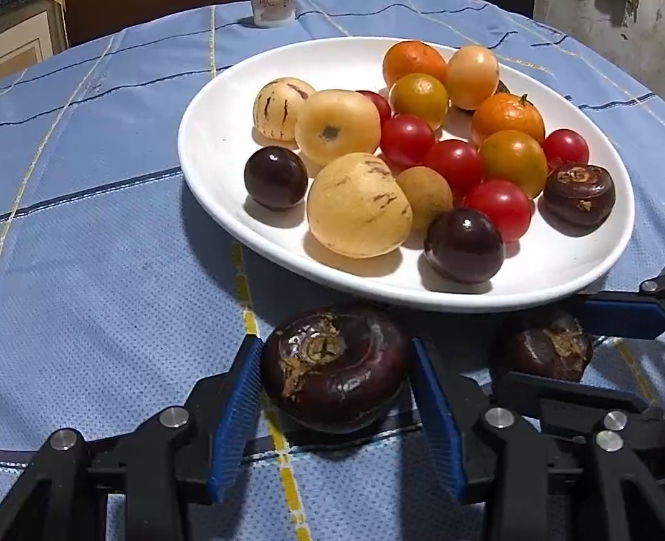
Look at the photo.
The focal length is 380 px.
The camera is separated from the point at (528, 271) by 0.16 m.
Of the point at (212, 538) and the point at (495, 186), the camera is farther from the point at (495, 186).
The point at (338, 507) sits 0.11 m from the camera.
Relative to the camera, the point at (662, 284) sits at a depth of 0.11 m.
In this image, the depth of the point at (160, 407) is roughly 0.13 m.
